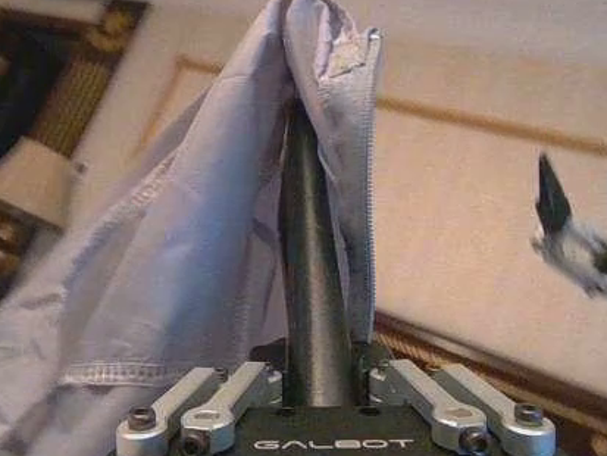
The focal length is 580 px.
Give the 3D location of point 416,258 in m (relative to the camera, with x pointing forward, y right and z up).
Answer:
(2.068, 0.398, -0.107)

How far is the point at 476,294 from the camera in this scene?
1.96 meters

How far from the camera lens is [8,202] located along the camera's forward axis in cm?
234.4

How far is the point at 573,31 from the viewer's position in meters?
2.13

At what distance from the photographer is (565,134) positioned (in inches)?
79.88

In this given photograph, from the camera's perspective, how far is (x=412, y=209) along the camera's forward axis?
2.13m

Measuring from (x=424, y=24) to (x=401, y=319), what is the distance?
1.21m

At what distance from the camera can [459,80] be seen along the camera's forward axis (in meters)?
2.23

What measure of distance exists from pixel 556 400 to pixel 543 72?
115.5 cm

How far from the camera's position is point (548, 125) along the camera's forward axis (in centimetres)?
205.8

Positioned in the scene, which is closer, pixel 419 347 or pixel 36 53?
pixel 419 347

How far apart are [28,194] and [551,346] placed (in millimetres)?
2078

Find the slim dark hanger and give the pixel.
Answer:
(313, 264)

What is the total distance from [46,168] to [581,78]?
214.9 centimetres

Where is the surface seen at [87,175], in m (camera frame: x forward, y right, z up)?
(2.734, -1.035, 0.249)

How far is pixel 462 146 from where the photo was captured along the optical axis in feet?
7.04

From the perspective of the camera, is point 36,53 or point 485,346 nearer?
point 485,346

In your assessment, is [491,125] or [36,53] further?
[36,53]
